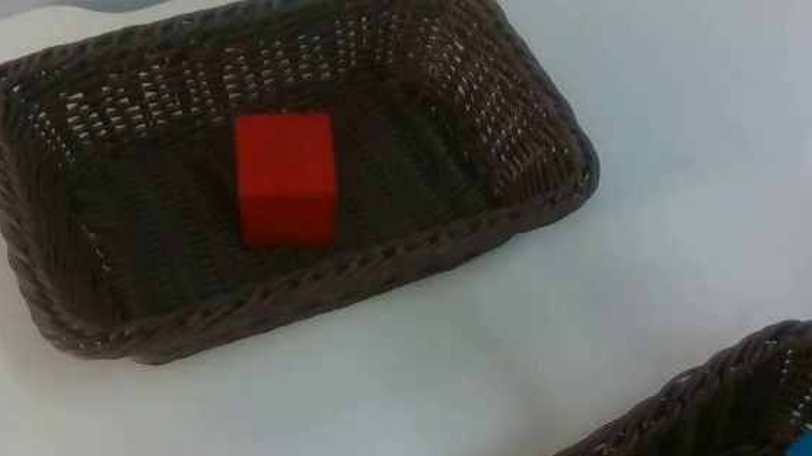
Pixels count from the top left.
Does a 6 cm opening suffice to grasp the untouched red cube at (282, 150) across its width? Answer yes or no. yes
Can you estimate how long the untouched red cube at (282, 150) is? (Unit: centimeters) roughly 6.7 cm
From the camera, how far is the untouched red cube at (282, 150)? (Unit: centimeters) roughly 45.5 cm
